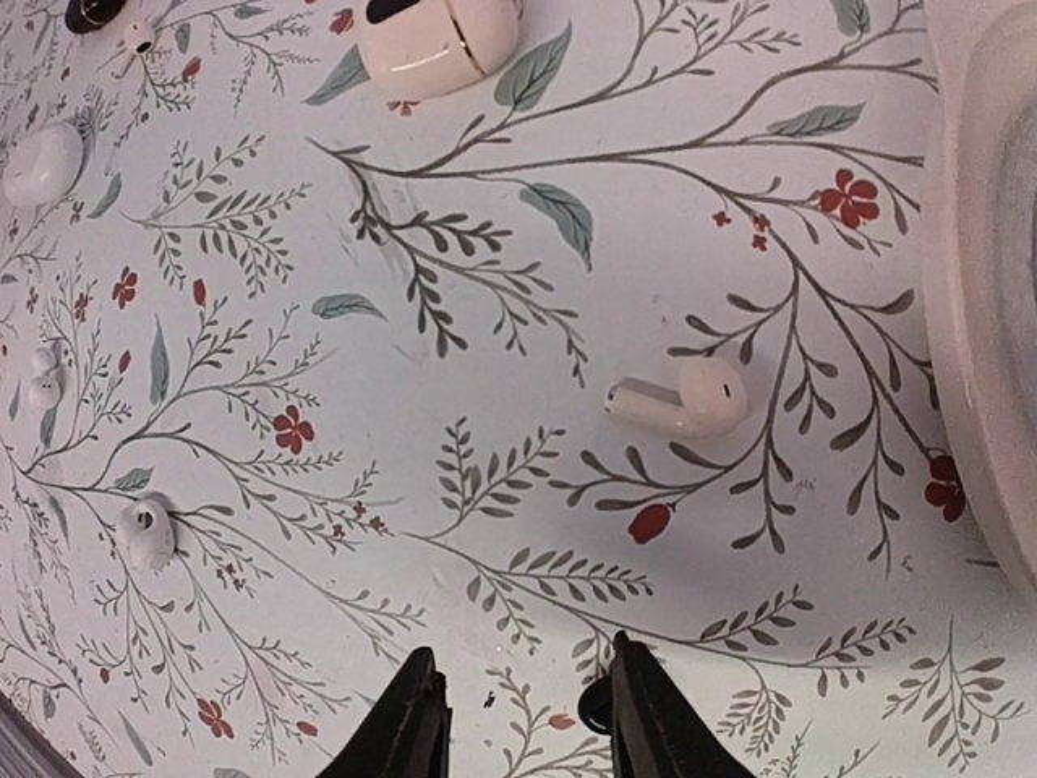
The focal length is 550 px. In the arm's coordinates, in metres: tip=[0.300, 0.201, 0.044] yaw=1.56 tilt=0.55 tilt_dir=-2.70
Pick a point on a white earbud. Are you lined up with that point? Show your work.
White earbud: pixel (707, 406)
Spot straight below the gripper: (566, 604)
Gap right in the picture ~ 0.033 m
Gap up in the picture ~ 0.047 m
Picture right, in the arm's axes = (cos(yaw), sin(yaw)) = (cos(1.56), sin(1.56)) = (0.011, 1.000)
Picture up, in the arm's axes = (-sin(yaw), cos(yaw)) = (-1.000, 0.011)
Move = gap right * picture right + gap up * picture up = 0.033 * (0.011, 1.000) + 0.047 * (-1.000, 0.011) = (-0.047, 0.034) m
New position = tip + move = (0.300, 0.201) + (-0.047, 0.034) = (0.253, 0.235) m
Length of the move = sqrt((-0.047)**2 + 0.034**2) = 0.058 m
Lined up (within 0.02 m)? 0.058 >= 0.02, so no
